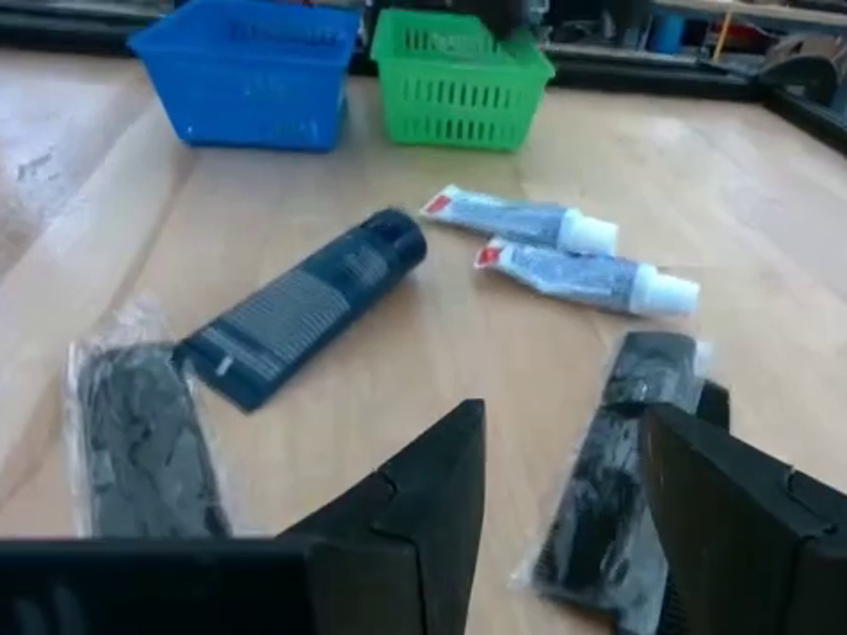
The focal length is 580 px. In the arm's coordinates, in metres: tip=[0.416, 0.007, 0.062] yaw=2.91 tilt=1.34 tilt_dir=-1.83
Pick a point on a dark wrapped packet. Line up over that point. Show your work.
Dark wrapped packet: pixel (618, 465)
Where the gripper would land: (522, 618)
Error right in the picture ≈ 0.032 m
Error up in the picture ≈ 0.050 m
Picture right, in the arm's axes = (cos(yaw), sin(yaw)) = (cos(2.91), sin(2.91)) = (-0.973, 0.230)
Picture up, in the arm's axes = (-sin(yaw), cos(yaw)) = (-0.230, -0.973)
Move = error right · picture right + error up · picture up = 0.032 · (-0.973, 0.230) + 0.050 · (-0.230, -0.973) = (-0.043, -0.041) m
New position = tip + move = (0.416, 0.007) + (-0.043, -0.041) = (0.373, -0.034) m
Distance to move = √((-0.043)² + (-0.041)²) = 0.059 m
Lined up to begin with (within 0.02 m)? 0.059 ≥ 0.02, so no
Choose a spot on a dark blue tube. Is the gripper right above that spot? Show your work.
Dark blue tube: pixel (298, 312)
Where the gripper would land: (522, 618)
Error right in the picture ≈ -0.083 m
Error up in the picture ≈ 0.098 m
Picture right, in the arm's axes = (cos(yaw), sin(yaw)) = (cos(2.91), sin(2.91)) = (-0.973, 0.230)
Picture up, in the arm's axes = (-sin(yaw), cos(yaw)) = (-0.230, -0.973)
Move = error right · picture right + error up · picture up = -0.083 · (-0.973, 0.230) + 0.098 · (-0.230, -0.973) = (0.058, -0.114) m
New position = tip + move = (0.416, 0.007) + (0.058, -0.114) = (0.474, -0.107) m
Distance to move = √(0.058² + (-0.114)²) = 0.128 m
Lined up (within 0.02 m)? 0.128 ≥ 0.02, so no
